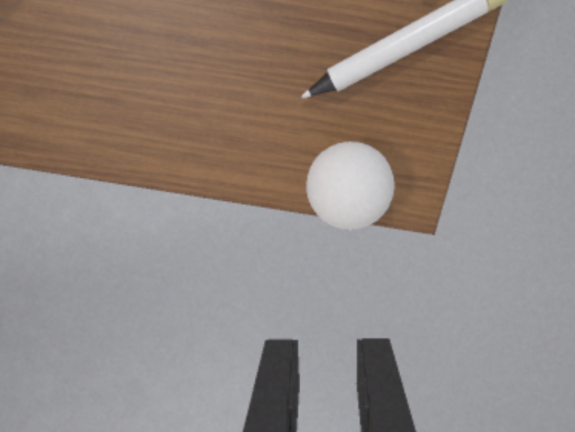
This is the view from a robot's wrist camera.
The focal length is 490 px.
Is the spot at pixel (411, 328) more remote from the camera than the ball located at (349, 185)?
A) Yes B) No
A) Yes
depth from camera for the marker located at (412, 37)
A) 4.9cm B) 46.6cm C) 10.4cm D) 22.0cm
D) 22.0cm
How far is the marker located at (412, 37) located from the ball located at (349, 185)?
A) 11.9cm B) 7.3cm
B) 7.3cm
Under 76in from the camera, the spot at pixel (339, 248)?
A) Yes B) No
A) Yes
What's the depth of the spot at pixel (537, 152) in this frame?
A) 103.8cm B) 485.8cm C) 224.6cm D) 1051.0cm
A) 103.8cm
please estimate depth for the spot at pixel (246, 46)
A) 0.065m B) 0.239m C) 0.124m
B) 0.239m
